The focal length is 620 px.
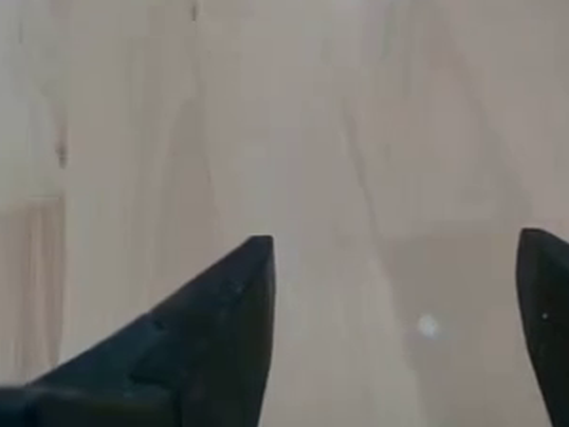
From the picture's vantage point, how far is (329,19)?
0.220 m

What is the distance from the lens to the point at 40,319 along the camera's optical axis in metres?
0.181

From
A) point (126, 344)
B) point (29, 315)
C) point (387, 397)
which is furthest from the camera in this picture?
point (29, 315)

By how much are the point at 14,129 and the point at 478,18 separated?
16.7cm

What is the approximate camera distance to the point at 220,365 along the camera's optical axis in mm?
73

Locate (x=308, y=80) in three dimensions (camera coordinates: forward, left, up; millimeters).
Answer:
(207, -8, 45)

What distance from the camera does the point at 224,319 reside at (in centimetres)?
7.5

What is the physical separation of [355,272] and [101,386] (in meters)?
0.117

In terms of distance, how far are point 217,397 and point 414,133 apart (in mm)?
135

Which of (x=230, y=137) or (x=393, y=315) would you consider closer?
(x=393, y=315)

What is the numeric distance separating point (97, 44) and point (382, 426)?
0.554 feet

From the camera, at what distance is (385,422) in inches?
5.97

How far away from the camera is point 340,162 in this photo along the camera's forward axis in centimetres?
19.0

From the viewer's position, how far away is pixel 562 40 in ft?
0.648

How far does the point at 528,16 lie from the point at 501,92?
3.6 cm

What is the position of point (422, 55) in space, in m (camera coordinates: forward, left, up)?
(0.204, -0.047, 0.054)

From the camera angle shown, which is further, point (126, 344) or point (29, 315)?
point (29, 315)

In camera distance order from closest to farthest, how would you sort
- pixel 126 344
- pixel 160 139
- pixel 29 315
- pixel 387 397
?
pixel 126 344
pixel 387 397
pixel 29 315
pixel 160 139

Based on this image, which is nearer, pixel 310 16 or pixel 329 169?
pixel 329 169

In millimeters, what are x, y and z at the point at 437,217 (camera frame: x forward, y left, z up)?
(175, -44, -1)

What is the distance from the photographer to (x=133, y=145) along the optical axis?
206mm

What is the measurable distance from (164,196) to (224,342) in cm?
12.6

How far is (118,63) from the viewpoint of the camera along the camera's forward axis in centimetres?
22.6
